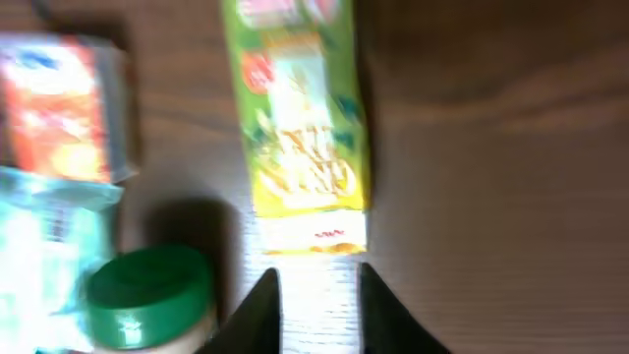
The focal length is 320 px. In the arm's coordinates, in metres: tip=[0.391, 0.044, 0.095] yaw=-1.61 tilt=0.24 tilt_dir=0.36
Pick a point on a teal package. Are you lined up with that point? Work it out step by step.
Teal package: at (55, 210)
Where the gripper would land: (324, 218)
Offset right in the picture ≈ -0.166 m
Offset up in the picture ≈ -0.010 m (as if seen from straight overhead; perspective puts the point's pixel above the landing spot)
Picture right, in the arm's axes = (cos(yaw), sin(yaw)) = (cos(-1.61), sin(-1.61)) = (-0.039, -0.999)
Picture up, in the arm's axes = (-sin(yaw), cos(yaw)) = (0.999, -0.039)
Move = offset right × picture right + offset up × picture up = -0.166 × (-0.039, -0.999) + (-0.010) × (0.999, -0.039) = (-0.004, 0.166) m
Goal = tip + move = (0.391, 0.044) + (-0.004, 0.166) = (0.387, 0.210) m
Distance to move = √((-0.004)² + 0.166²) = 0.166 m
Lined up (within 0.02 m)? 0.166 ≥ 0.02, so no
